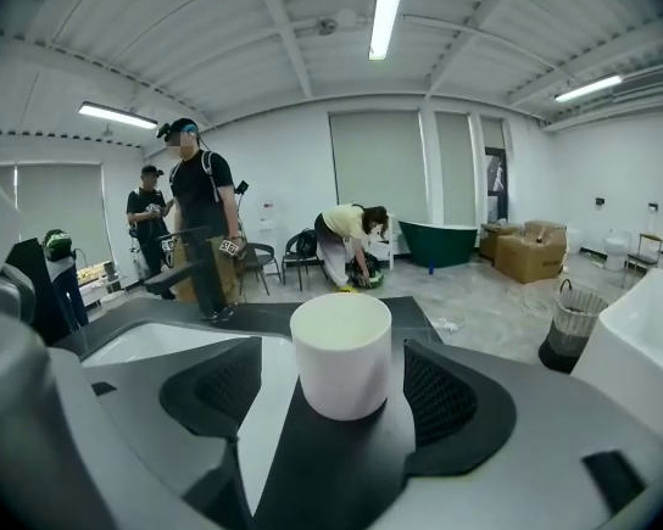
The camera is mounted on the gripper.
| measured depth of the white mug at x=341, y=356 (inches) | 5 |
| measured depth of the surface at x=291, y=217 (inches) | 115 |
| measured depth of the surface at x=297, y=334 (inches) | 6 |
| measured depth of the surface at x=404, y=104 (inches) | 90 |
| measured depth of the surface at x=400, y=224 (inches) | 99 |
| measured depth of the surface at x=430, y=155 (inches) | 97 |
